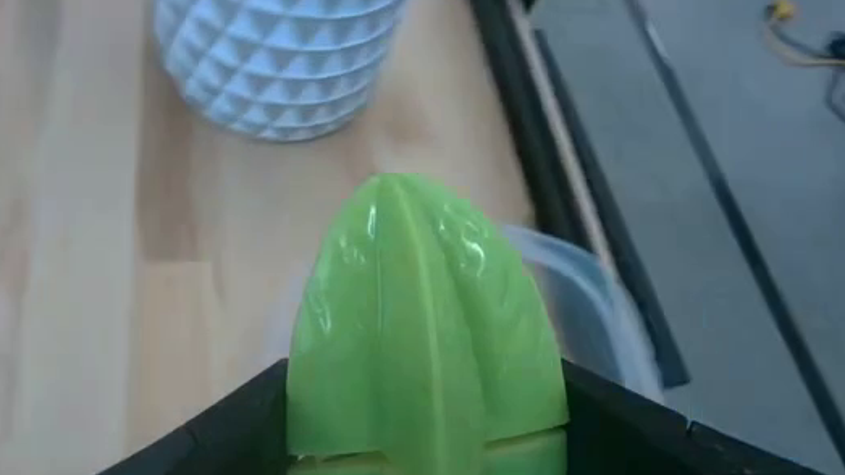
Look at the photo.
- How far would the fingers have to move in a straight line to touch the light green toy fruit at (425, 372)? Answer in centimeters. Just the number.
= 2.7
